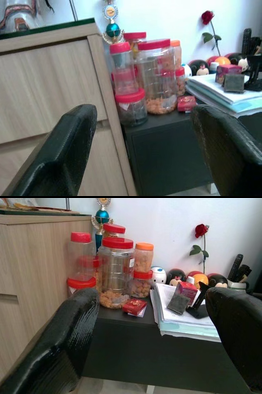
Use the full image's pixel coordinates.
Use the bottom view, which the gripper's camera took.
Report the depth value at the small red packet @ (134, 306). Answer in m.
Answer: 0.618
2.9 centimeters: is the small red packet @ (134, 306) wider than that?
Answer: yes
